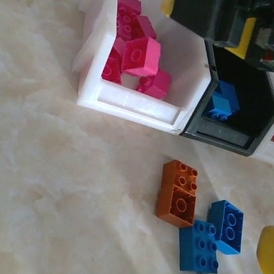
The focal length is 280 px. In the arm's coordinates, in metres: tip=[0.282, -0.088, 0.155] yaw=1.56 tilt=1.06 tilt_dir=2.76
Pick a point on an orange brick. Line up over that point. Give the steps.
Orange brick: pixel (178, 190)
Going straight down, the gripper lands at: (7, 263)
Offset right in the picture ≈ 0.147 m
Offset up in the picture ≈ 0.073 m
Picture right, in the arm's axes = (cos(yaw), sin(yaw)) = (cos(1.56), sin(1.56)) = (0.011, 1.000)
Picture up, in the arm's axes = (-sin(yaw), cos(yaw)) = (-1.000, 0.011)
Move = offset right × picture right + offset up × picture up = 0.147 × (0.011, 1.000) + 0.073 × (-1.000, 0.011) = (-0.071, 0.148) m
Goal = tip + move = (0.282, -0.088) + (-0.071, 0.148) = (0.211, 0.060) m
Distance to move = √((-0.071)² + 0.148²) = 0.164 m
Lined up before the move (within 0.02 m)? 0.164 ≥ 0.02, so no
